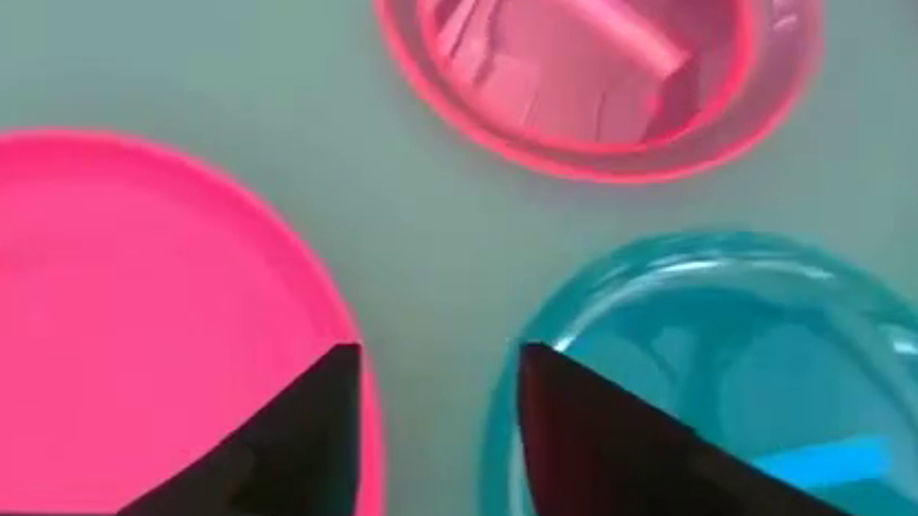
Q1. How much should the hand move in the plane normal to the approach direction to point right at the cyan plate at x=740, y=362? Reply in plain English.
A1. Go 4.0 in right and 2.0 in down.

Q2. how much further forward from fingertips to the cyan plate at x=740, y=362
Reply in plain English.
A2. Approximately 3.6 in.

